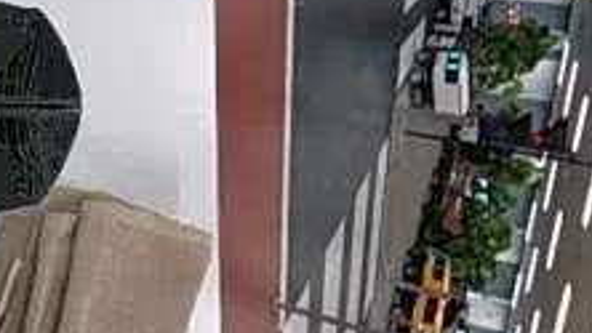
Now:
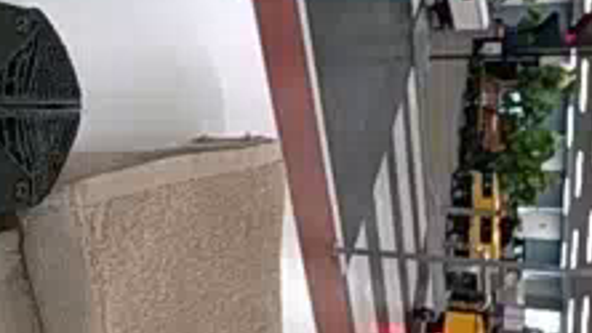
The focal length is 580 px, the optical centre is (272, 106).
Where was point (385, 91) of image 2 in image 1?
[356, 155]
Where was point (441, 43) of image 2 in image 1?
[419, 121]
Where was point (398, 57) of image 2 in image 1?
[375, 126]
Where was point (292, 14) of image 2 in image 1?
[278, 73]
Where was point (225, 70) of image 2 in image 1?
[184, 185]
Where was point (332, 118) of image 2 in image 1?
[298, 176]
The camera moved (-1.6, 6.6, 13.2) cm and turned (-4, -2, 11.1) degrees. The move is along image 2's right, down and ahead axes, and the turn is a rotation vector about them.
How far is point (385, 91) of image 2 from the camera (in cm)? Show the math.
In image 1: (356, 155)
Lens distortion: small
Corrected for the turn = (356, 155) rotated by (4, 2, -11.1) degrees = (380, 96)
Shift in x = 380 - 385 = -5 px, too small to triangulate
Depth by eye ≈ 516.1 cm
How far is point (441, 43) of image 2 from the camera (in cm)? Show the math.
In image 1: (419, 121)
Lens distortion: small
Corrected for the turn = (419, 121) rotated by (4, 2, -11.1) degrees = (437, 50)
Shift in y = 50 - 43 = 7 px, too small to triangulate
Depth by eye ≈ 729.7 cm
